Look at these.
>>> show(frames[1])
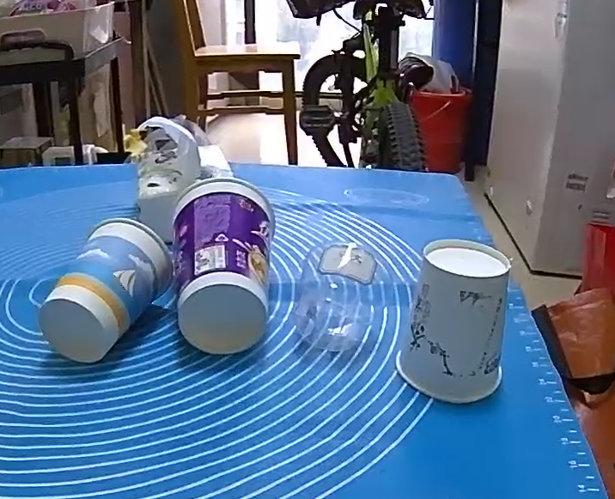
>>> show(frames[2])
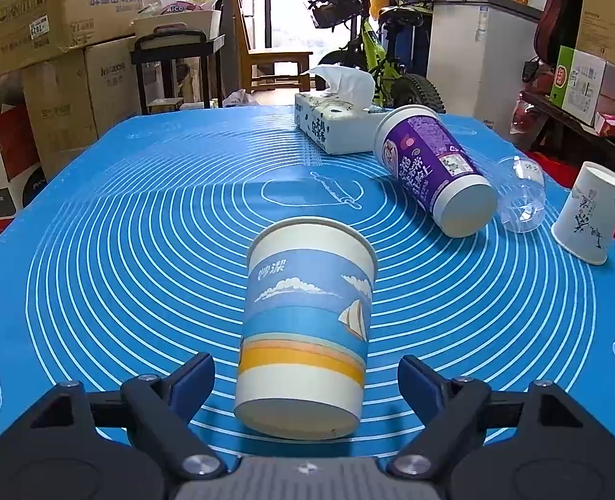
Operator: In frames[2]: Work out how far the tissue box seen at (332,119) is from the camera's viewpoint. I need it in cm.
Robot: Its depth is about 39.6 centimeters.
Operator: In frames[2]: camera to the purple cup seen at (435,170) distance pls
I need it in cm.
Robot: About 27.6 centimeters from the camera.
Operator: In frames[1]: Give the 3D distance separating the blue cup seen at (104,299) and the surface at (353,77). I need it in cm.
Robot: 144.1 centimeters or so.
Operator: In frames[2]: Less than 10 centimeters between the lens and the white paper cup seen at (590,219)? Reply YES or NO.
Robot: NO
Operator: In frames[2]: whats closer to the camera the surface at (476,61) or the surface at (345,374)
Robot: Looks like the surface at (345,374).
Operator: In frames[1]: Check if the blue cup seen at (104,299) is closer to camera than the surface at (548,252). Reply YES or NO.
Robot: YES
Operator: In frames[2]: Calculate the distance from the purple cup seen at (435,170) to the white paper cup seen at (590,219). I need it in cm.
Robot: I get 15.8 centimeters.
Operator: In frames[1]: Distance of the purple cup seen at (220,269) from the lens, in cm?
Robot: 40.0 centimeters or so.
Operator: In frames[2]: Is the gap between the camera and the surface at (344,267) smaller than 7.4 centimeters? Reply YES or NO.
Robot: NO
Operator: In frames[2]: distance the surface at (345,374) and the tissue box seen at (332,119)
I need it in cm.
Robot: Roughly 33.1 centimeters.
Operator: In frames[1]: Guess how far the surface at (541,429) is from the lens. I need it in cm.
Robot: Looks like 35.5 centimeters.
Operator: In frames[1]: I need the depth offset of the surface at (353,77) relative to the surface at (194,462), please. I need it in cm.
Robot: 139.5 centimeters more distance.
